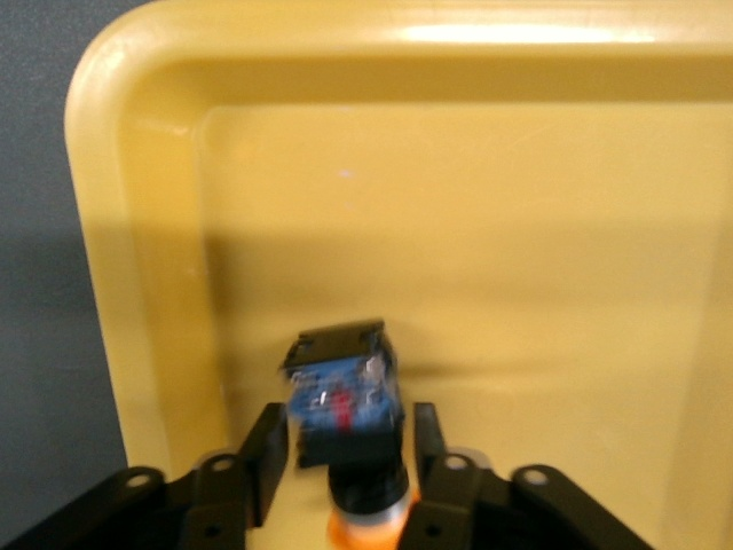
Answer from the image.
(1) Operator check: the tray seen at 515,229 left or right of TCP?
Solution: Right
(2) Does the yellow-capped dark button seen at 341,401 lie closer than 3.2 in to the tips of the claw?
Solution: Yep
